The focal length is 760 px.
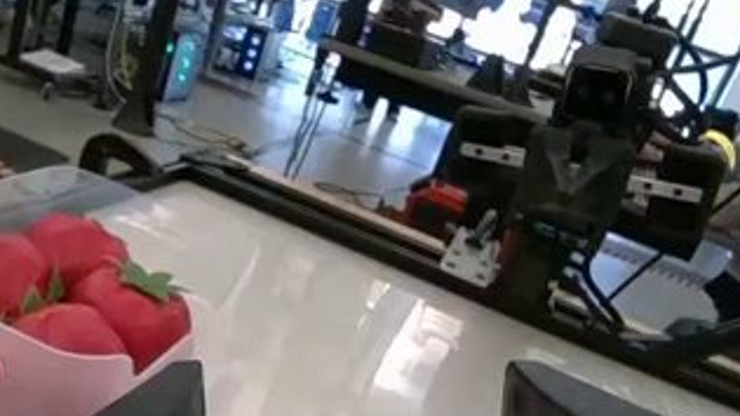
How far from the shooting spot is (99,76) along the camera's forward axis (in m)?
4.18

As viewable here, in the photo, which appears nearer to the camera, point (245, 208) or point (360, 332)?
point (360, 332)

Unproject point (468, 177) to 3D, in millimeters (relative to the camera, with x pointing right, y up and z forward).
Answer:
(74, 22, 607)

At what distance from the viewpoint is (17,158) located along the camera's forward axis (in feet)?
9.58

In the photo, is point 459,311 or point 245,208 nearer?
point 459,311

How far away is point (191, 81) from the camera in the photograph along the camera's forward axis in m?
4.09

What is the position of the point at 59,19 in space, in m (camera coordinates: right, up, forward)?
(-1.725, 1.043, 4.158)

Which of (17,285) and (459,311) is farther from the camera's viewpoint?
(459,311)

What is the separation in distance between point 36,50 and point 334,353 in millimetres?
4072

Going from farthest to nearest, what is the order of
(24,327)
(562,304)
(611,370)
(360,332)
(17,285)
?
(562,304) > (611,370) > (360,332) > (17,285) > (24,327)

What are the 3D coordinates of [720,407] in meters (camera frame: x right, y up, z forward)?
(0.299, -0.173, 0.677)

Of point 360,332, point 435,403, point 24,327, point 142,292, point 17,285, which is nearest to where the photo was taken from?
point 24,327

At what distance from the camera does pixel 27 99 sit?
12.259 feet

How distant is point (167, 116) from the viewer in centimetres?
369.5

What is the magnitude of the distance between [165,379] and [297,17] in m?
4.47

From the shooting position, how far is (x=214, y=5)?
159.65 inches

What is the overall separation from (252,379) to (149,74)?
318.9cm

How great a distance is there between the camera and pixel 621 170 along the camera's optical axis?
1.785 ft

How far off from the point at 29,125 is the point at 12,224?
128.93 inches

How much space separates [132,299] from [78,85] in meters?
4.14

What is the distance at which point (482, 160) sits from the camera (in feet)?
1.97

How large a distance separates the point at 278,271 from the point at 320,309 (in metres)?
0.06

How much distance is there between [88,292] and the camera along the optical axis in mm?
347
